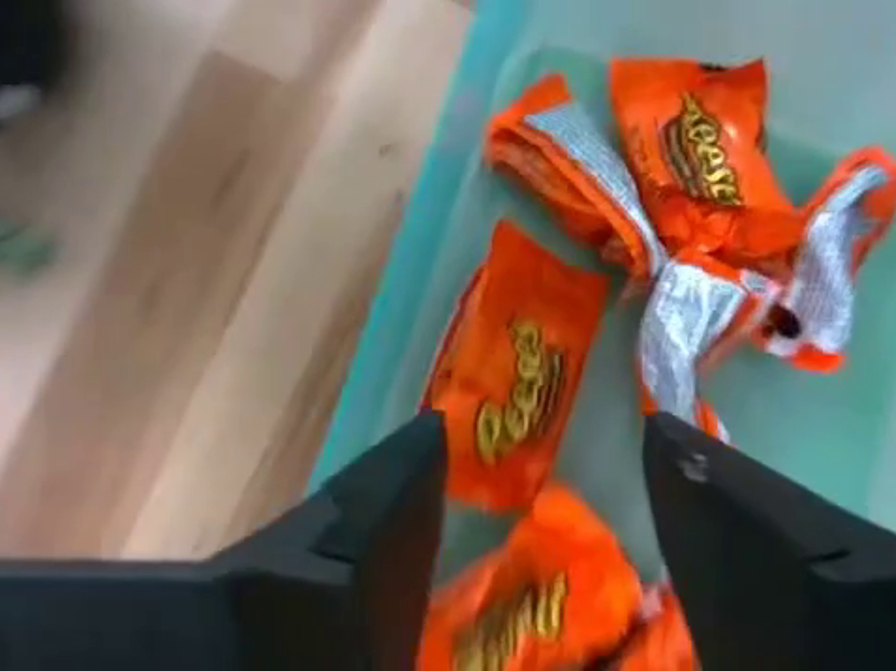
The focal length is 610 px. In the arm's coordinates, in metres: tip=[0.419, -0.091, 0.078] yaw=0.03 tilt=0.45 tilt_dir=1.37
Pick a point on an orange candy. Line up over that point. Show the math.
Orange candy: pixel (511, 371)
Going straight down, the gripper lands at: (510, 427)
Gap right in the image ≈ 0.000 m
Gap up in the image ≈ 0.016 m
Image right, in the arm's axes = (cos(yaw), sin(yaw)) = (cos(0.03), sin(0.03)) = (1.000, 0.030)
Image up, in the arm's axes = (-sin(yaw), cos(yaw)) = (-0.030, 1.000)
Move = gap right * image right + gap up * image up = 0.000 * (1.000, 0.030) + 0.016 * (-0.030, 1.000) = (0.000, 0.016) m
Target = tip + move = (0.419, -0.091) + (0.000, 0.016) = (0.419, -0.075) m
Length of the move = sqrt(0.000^2 + 0.016^2) = 0.016 m
Already lined up (within 0.02 m)? 0.016 < 0.02, so yes
